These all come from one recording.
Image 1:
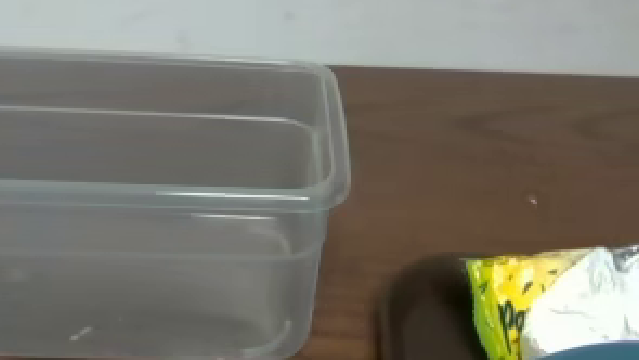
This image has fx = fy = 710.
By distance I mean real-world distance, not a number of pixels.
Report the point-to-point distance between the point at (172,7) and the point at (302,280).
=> 14.4in
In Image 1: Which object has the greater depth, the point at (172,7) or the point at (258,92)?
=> The point at (172,7)
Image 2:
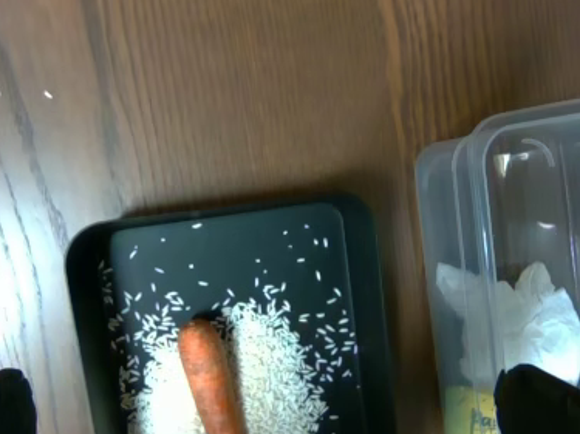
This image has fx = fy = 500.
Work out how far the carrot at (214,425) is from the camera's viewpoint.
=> 12.7in
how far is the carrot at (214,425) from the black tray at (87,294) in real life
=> 4.6in
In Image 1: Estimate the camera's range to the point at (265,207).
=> 10.5in
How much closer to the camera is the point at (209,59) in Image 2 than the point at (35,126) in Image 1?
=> 2.0in
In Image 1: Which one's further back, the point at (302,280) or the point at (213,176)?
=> The point at (213,176)
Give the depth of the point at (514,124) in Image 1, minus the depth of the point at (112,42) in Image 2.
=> 9.4in
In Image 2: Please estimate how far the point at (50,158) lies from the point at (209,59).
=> 4.8in
